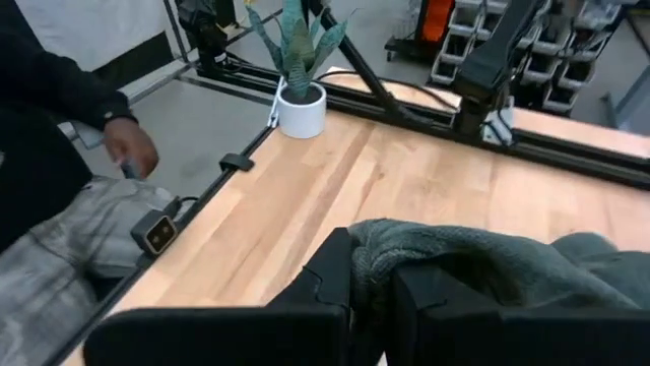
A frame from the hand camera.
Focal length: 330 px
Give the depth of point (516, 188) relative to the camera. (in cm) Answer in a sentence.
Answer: It's 57.1 cm away.
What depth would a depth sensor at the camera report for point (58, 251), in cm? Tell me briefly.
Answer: Depth: 66.1 cm.
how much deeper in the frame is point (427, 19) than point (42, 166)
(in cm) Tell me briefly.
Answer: About 176.3 cm.
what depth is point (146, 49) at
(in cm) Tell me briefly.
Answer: Estimated at 232.9 cm.
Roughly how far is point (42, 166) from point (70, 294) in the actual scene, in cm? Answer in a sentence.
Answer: The distance is about 27.1 cm.
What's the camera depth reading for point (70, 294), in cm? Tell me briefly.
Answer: Roughly 64.0 cm from the viewpoint.
